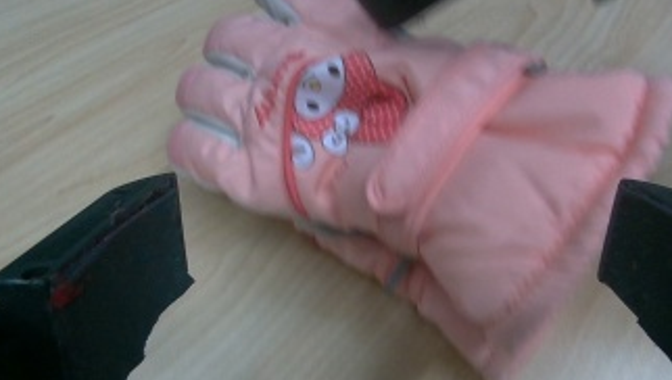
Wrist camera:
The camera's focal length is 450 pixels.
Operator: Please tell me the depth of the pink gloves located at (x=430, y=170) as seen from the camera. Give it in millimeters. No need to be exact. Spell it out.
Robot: One hundred forty-six millimetres.
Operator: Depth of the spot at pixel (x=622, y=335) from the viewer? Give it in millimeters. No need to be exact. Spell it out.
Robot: One hundred ninety millimetres.
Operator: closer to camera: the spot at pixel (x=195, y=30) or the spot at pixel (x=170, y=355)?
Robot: The spot at pixel (x=170, y=355).
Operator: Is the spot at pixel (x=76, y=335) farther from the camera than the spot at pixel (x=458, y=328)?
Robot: No.
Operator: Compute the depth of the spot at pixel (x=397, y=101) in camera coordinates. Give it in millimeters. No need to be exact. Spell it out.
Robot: One hundred sixty-six millimetres.
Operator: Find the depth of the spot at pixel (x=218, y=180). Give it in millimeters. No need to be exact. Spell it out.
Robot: One hundred eighty-six millimetres.
